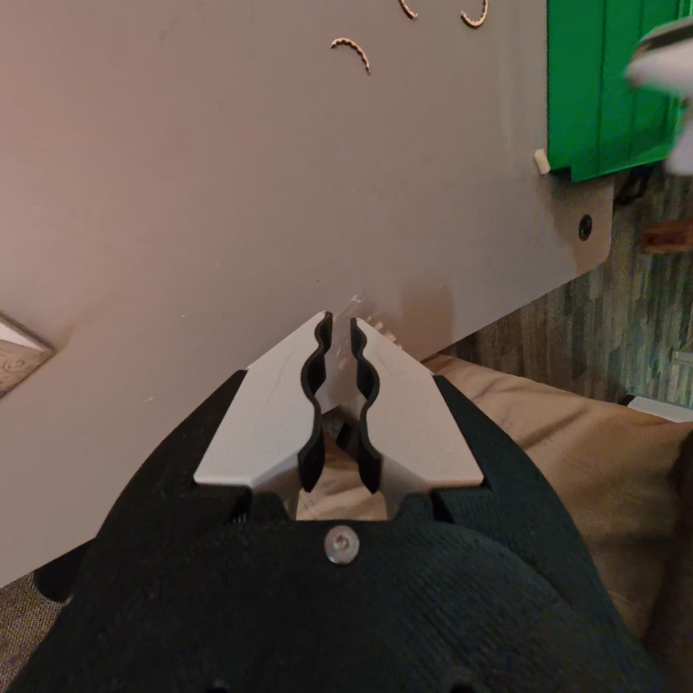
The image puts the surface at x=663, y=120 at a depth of 25 cm.
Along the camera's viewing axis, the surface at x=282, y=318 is 22 cm out.
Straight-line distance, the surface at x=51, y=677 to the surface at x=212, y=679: 2 cm.
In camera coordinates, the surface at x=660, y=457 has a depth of 26 cm.
